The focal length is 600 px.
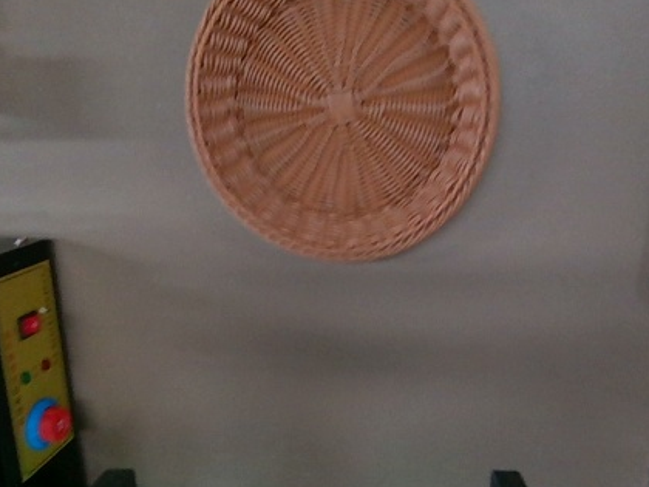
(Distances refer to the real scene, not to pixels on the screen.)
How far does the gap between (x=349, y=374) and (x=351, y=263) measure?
0.430 ft

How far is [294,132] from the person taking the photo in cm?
62.2

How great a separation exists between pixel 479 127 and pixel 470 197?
8.4 centimetres

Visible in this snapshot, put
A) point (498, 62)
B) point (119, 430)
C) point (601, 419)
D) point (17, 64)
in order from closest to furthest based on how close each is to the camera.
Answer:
point (498, 62) → point (601, 419) → point (17, 64) → point (119, 430)

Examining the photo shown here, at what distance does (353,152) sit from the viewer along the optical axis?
614 mm

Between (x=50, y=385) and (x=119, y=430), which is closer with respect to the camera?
(x=50, y=385)

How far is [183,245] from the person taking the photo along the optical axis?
26.86 inches

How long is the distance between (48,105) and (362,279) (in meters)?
0.387

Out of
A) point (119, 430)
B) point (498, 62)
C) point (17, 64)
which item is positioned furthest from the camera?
point (119, 430)

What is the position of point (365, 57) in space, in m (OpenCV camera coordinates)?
(0.040, -0.179, 0.594)

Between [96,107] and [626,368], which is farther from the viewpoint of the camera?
[96,107]

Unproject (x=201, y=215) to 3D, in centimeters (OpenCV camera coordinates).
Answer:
(-13.4, -3.0, 67.0)

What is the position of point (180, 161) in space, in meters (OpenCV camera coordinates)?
(-0.154, -0.087, 0.662)

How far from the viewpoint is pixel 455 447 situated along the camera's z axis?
670 mm

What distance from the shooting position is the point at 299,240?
60.7 cm

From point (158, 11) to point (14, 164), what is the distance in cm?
24.1

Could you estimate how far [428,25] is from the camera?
0.571 meters

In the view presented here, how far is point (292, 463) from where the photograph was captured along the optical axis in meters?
0.715

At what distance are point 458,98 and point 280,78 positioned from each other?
177 millimetres

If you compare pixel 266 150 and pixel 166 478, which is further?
pixel 166 478

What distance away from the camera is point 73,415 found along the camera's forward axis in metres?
0.760

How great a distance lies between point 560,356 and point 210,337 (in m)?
0.393

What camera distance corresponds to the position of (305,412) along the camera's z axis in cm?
69.7
